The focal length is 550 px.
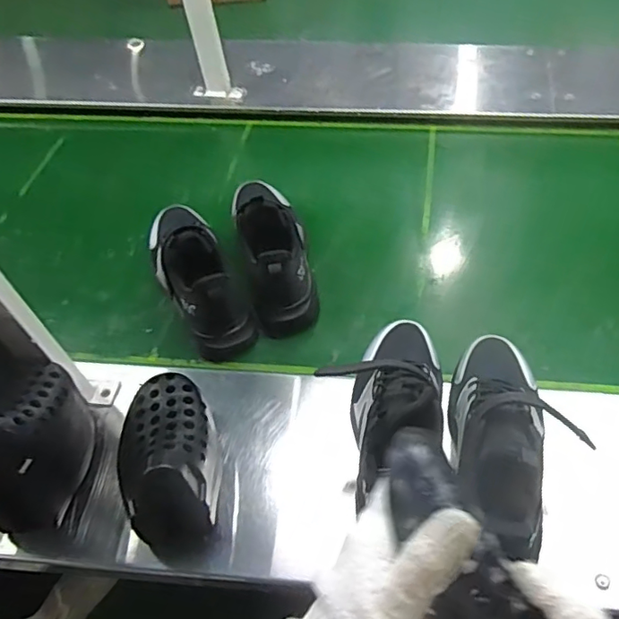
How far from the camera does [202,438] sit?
0.528 m

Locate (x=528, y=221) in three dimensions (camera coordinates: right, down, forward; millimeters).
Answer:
(328, -131, 802)

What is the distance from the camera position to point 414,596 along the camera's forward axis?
268 mm

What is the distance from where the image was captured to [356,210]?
862mm

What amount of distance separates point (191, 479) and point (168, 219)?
0.431 metres

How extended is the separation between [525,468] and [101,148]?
906 mm

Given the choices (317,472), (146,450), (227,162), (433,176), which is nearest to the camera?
(146,450)

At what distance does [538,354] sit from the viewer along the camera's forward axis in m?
0.654

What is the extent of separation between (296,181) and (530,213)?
1.246ft

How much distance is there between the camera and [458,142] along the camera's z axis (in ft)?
3.098

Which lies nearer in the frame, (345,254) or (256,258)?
(256,258)

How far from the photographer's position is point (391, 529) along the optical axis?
0.984 ft

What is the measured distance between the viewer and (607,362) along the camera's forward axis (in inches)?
24.88

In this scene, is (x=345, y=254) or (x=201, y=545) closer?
(x=201, y=545)

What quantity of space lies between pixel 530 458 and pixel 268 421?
0.984 feet

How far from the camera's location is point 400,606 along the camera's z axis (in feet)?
0.885

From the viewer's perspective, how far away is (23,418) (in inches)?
19.88

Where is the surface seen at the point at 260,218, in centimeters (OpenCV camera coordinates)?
(-5.5, -10.6, 67.8)

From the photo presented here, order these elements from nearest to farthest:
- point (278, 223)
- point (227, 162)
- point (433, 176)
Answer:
point (278, 223) → point (433, 176) → point (227, 162)

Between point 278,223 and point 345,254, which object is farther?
point 345,254

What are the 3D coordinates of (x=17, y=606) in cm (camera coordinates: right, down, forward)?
(-65.1, 67.1, 125.0)

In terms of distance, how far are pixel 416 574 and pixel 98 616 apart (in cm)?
115.7

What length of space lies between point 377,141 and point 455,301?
380 mm
